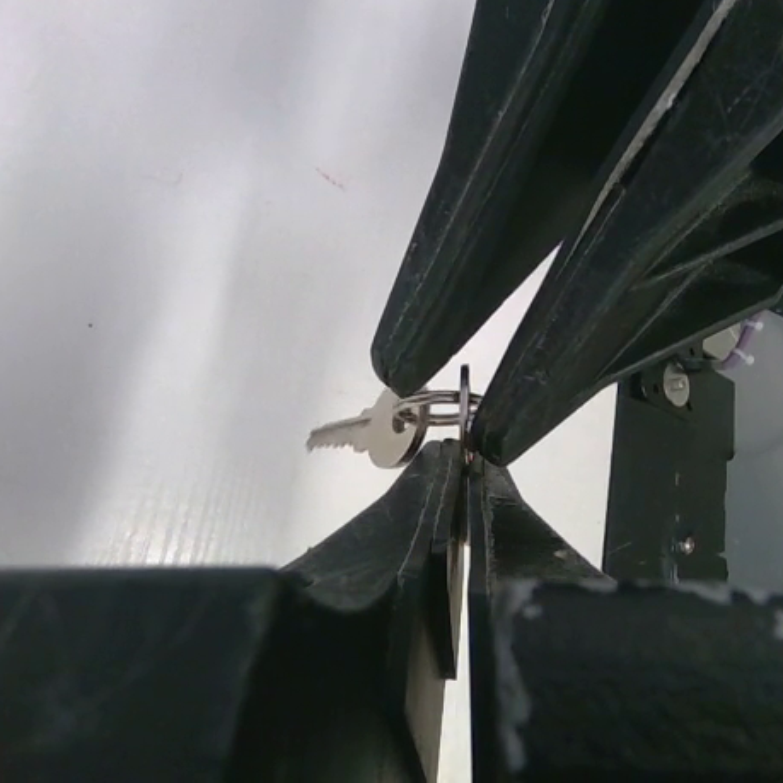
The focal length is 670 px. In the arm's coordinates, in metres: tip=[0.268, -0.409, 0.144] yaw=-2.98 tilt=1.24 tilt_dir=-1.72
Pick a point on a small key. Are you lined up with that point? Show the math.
Small key: at (391, 437)
Where the gripper would land if lowered straight down: (238, 484)
Gap right in the picture ~ -0.018 m, ignoring height (the point only appears right of the landing spot because of the viewpoint)
Gap up in the picture ~ 0.002 m
Picture right, in the arm's axes = (cos(yaw), sin(yaw)) = (cos(-2.98), sin(-2.98)) = (-0.987, -0.161)
Picture up, in the arm's axes = (-sin(yaw), cos(yaw)) = (0.161, -0.987)
Move = gap right * picture right + gap up * picture up = -0.018 * (-0.987, -0.161) + 0.002 * (0.161, -0.987) = (0.018, 0.001) m
Goal = tip + move = (0.268, -0.409) + (0.018, 0.001) = (0.286, -0.408) m
Distance to move = sqrt(0.018**2 + 0.001**2) = 0.018 m
Lined up (within 0.02 m)? 0.018 < 0.02, so yes
